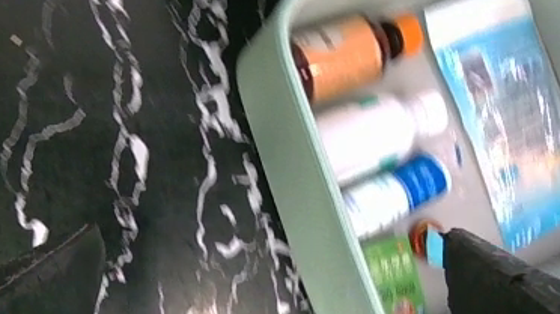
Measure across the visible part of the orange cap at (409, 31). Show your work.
Actual size ≈ 2.4 cm
Endpoints: (405, 16), (416, 52)
Size in the image = sqrt((416 - 405)^2 + (52 - 16)^2) = 38 px
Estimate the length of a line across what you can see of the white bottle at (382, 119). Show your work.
Actual size ≈ 4.4 cm
Endpoints: (374, 96), (397, 164)
Size in the image = sqrt((397 - 374)^2 + (164 - 96)^2) = 72 px
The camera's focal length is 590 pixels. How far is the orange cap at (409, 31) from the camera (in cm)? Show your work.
Depth = focal length * actual size / size in the image = 590 * 2.4 / 38 = 37.3 cm
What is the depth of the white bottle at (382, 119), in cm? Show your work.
Depth = focal length * actual size / size in the image = 590 * 4.4 / 72 = 36.1 cm
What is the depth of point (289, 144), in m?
0.320
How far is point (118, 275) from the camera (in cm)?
33.5
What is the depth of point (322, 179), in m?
0.295
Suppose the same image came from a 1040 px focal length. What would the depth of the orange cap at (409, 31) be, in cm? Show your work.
Depth = focal length * actual size / size in the image = 1040 * 2.4 / 38 = 65.7 cm
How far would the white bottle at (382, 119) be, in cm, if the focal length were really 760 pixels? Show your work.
Depth = focal length * actual size / size in the image = 760 * 4.4 / 72 = 46.4 cm
